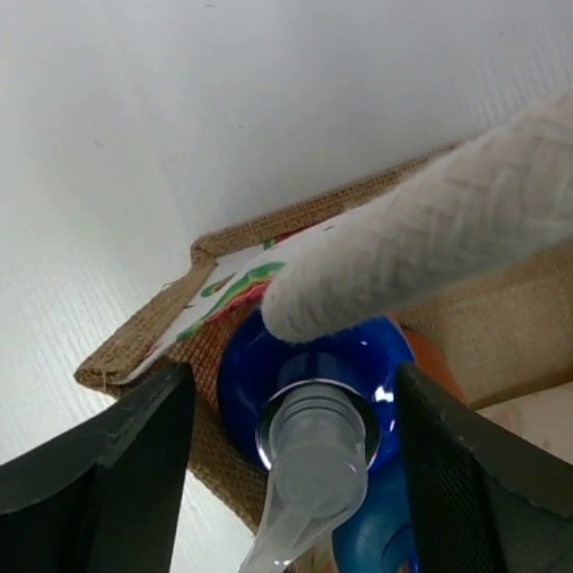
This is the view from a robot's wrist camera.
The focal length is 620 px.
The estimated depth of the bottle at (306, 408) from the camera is 13cm.
